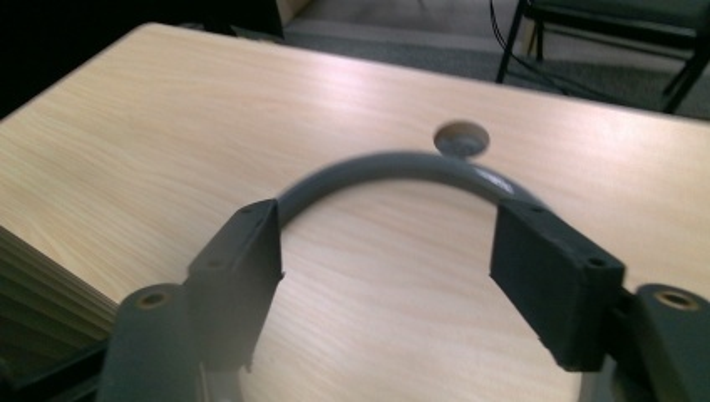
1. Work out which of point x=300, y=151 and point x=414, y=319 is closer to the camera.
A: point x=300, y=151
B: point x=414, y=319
B
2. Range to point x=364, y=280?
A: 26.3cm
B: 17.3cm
A
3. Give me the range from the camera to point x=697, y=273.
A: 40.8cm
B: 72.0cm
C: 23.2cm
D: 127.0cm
C
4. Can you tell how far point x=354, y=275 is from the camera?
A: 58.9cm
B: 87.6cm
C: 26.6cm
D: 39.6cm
C
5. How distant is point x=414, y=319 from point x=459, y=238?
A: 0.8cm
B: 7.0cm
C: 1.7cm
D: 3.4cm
B
